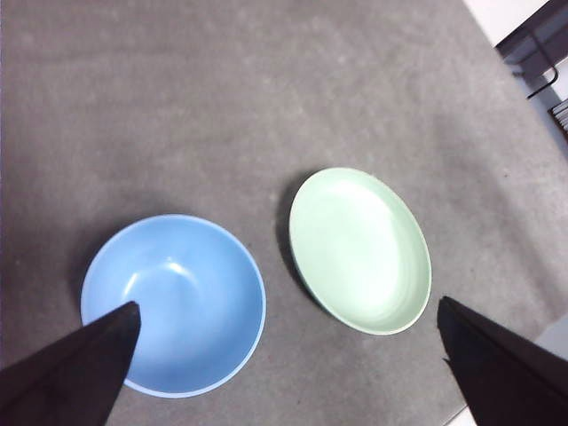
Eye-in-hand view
Tell me how far into the scene the blue bowl at pixel (182, 297) sits, measured from the camera. Answer in millimeters. Roughly is fine.
360 millimeters

Left or right: where is the blue bowl at pixel (182, 297) relative to the jaws?
Left

